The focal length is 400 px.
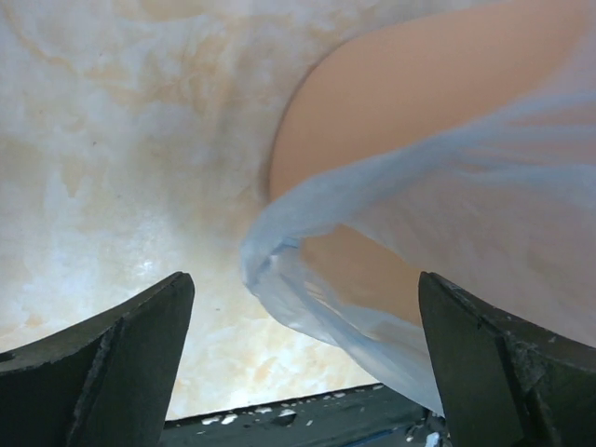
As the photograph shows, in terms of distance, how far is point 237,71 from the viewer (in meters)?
0.232

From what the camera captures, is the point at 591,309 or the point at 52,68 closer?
the point at 591,309

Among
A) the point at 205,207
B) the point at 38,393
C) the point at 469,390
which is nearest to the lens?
the point at 38,393

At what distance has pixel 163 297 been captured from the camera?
0.383 ft

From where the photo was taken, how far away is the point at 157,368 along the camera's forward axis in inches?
4.45

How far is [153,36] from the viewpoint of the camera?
19.8 centimetres

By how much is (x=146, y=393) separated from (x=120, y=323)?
0.025 metres

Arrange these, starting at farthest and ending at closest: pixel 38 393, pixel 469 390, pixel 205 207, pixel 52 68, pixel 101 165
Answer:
pixel 205 207 > pixel 101 165 > pixel 52 68 > pixel 469 390 > pixel 38 393

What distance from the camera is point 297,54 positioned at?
255 mm

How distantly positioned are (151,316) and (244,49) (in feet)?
0.576

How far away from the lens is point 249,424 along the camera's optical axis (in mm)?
309

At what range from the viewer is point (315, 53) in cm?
26.4

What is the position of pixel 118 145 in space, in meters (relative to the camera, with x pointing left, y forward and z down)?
(0.089, 0.201, -0.039)

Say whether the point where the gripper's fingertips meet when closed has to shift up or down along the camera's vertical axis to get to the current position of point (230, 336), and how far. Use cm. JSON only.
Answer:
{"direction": "down", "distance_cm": 5.9}

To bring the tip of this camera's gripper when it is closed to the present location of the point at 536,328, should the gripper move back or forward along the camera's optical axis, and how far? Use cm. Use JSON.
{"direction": "back", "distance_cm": 6.1}

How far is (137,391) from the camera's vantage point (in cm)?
9.9

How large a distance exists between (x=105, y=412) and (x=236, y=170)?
7.03 inches

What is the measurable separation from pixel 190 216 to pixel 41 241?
0.075 meters

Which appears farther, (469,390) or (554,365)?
(469,390)

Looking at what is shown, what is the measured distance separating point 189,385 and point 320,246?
0.142 m

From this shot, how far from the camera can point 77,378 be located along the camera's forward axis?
74mm

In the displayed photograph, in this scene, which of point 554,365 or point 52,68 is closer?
point 554,365

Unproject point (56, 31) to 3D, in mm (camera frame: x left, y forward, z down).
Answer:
(104, 173, -83)

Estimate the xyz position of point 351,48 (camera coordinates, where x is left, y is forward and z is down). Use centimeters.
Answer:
(-3.2, 24.1, -10.5)

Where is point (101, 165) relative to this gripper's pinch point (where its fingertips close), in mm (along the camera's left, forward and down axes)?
(99, 49, -48)

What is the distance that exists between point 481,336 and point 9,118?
0.195 metres

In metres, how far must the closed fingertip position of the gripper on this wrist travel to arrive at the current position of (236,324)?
0.146
